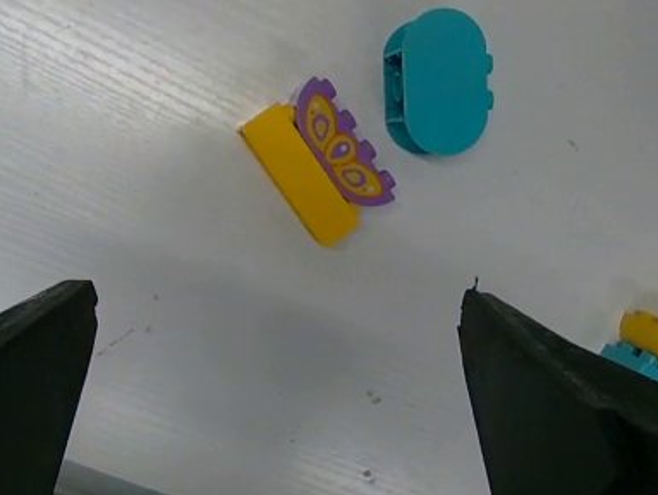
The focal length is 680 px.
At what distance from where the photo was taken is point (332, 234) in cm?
29.3

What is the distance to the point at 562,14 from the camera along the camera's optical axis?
330mm

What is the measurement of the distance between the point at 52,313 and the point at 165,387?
20.5 centimetres

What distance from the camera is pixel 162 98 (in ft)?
0.98

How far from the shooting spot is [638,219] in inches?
13.93

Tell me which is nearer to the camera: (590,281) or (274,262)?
(274,262)

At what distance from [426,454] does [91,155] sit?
0.726ft

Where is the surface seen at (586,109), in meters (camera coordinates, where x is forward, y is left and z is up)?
(0.339, -0.128, 0.069)

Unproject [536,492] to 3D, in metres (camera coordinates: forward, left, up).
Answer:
(0.103, -0.031, -0.037)

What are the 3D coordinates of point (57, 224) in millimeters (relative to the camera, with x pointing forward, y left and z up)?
(299, 123, 10)

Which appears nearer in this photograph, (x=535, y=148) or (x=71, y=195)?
(x=71, y=195)

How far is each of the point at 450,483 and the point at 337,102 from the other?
204 millimetres

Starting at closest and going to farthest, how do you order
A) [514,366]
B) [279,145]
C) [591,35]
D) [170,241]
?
[514,366] < [279,145] < [170,241] < [591,35]

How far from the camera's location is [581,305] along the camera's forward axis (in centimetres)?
35.5

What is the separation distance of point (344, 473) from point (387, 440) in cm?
2.7

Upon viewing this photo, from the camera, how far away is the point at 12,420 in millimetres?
108

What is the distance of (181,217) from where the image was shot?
1.013ft

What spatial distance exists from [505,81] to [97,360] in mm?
236

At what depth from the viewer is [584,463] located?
86 mm

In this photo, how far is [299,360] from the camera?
1.083 feet

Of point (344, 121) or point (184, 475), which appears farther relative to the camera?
point (184, 475)

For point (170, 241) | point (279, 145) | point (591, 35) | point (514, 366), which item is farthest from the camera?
point (591, 35)

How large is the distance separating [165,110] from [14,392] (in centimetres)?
21.1
